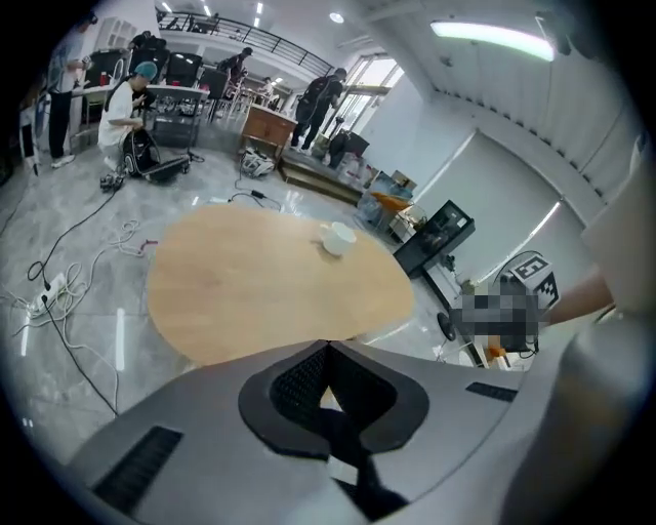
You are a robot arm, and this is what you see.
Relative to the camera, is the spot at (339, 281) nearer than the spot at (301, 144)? yes
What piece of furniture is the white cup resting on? Table
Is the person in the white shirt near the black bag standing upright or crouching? Crouching down
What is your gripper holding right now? Nothing
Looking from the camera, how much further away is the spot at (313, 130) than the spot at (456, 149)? roughly 0.61 meters
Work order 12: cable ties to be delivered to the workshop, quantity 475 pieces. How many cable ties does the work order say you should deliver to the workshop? The work order calls for 475 pieces.
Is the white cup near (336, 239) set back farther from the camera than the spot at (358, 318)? yes
